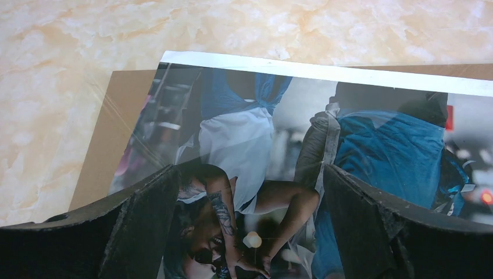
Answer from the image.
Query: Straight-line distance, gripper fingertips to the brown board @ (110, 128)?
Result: Close to 139 mm.
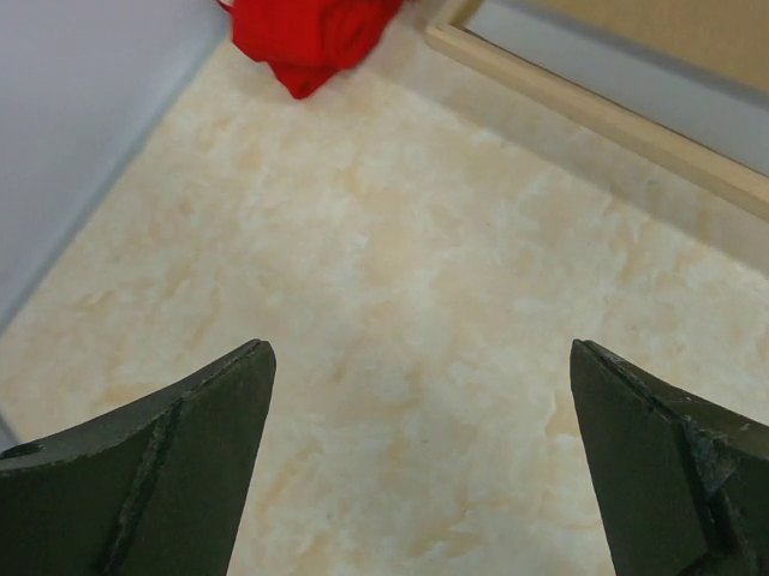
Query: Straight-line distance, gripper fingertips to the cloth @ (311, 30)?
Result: Close to 343 mm.
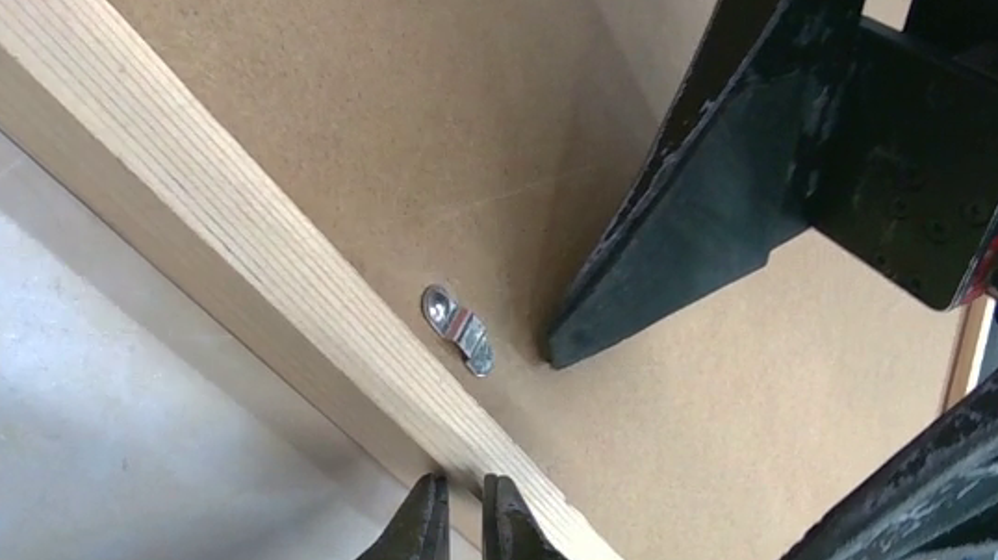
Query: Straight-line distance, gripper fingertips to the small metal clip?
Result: Close to 33 mm.
